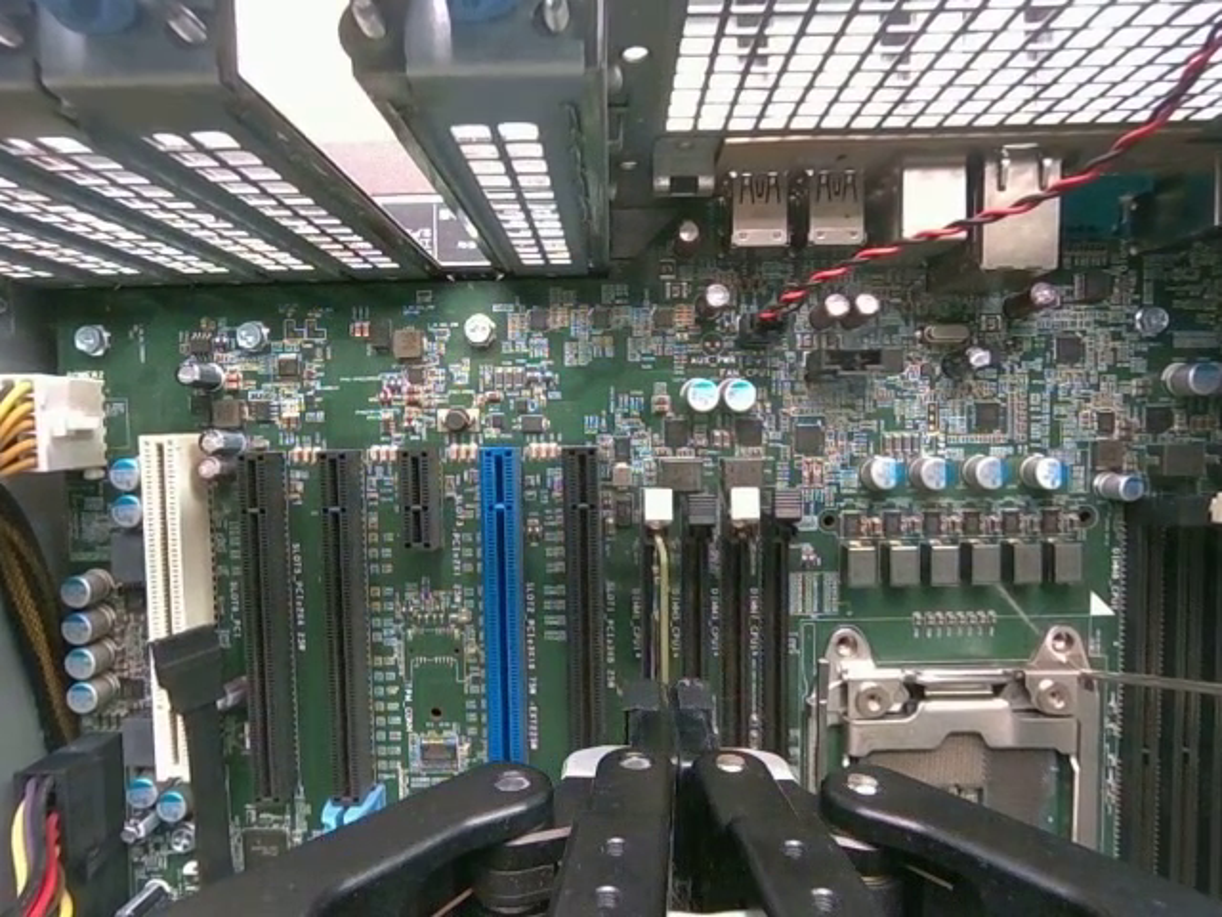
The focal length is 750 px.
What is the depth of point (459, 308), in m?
0.192
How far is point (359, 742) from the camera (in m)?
0.191
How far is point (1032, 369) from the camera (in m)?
0.191
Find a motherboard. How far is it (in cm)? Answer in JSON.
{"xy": [455, 511], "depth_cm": 19.5}
